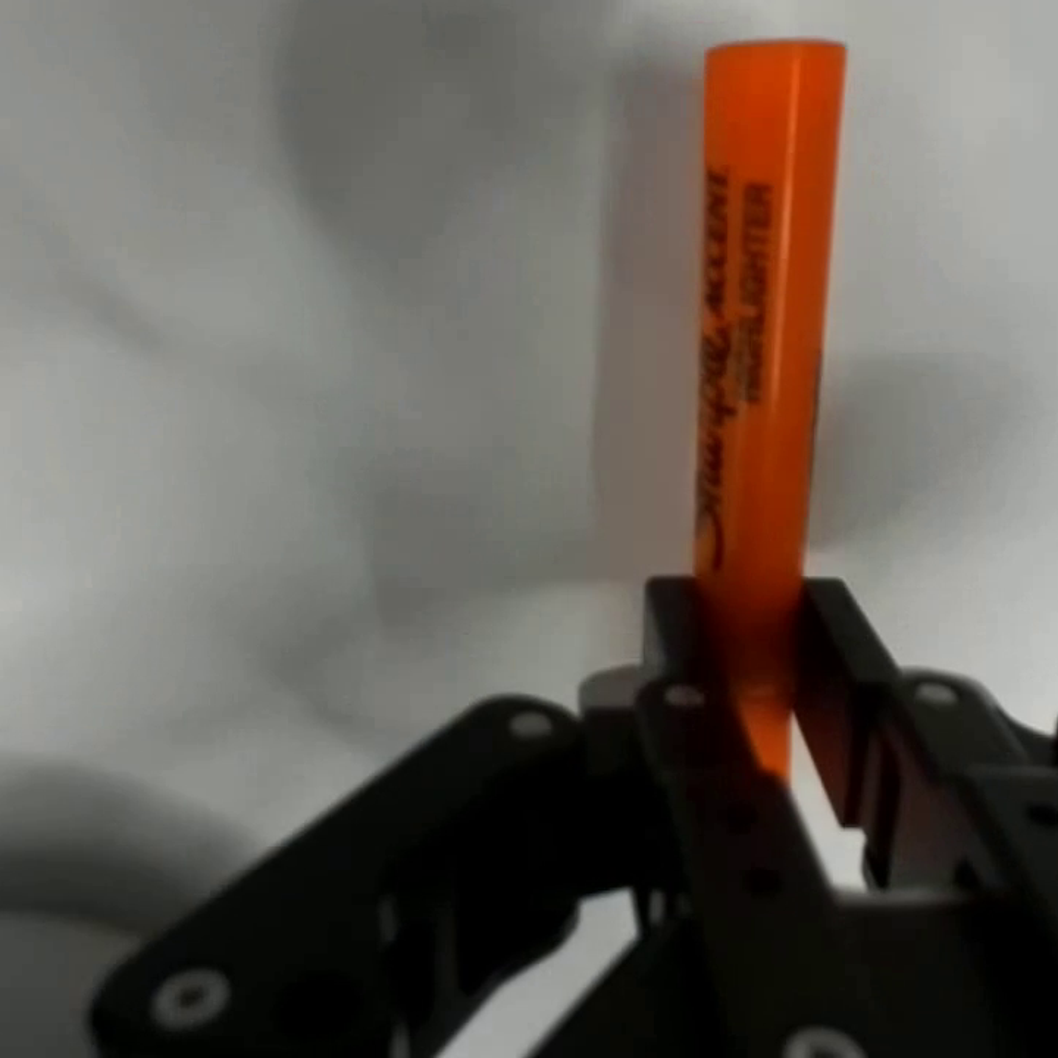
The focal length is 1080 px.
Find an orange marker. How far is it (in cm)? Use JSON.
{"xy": [770, 78], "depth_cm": 13.1}
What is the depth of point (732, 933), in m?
0.082
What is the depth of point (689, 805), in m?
0.099
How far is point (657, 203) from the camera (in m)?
0.170
